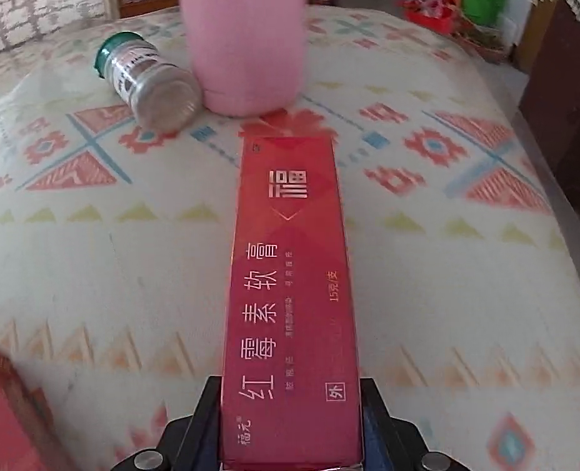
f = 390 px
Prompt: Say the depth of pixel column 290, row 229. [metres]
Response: 0.135 m

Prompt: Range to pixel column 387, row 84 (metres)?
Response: 0.251 m

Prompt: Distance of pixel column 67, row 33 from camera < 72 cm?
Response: yes

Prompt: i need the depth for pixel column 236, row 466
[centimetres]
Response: 8.8 cm

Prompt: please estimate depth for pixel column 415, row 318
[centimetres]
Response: 14.2 cm

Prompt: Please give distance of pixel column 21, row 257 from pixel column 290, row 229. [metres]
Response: 0.139 m

